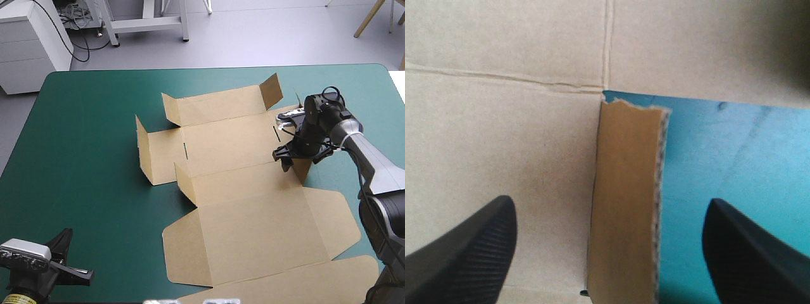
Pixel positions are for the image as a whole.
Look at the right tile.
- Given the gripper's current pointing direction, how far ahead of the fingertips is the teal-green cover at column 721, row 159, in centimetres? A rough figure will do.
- 4 cm.
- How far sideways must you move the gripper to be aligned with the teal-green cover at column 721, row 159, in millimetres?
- Right by 56 mm.
